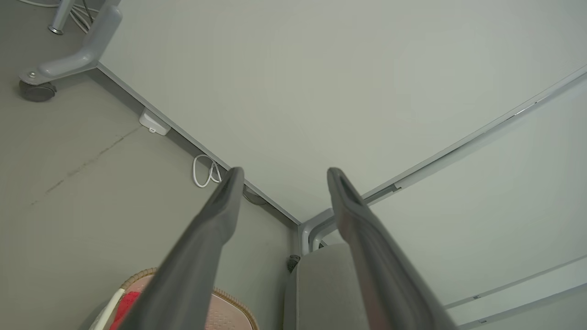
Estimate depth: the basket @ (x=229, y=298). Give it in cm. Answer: 44.7
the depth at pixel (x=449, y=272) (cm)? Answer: 114.7
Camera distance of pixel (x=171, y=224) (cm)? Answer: 61.3
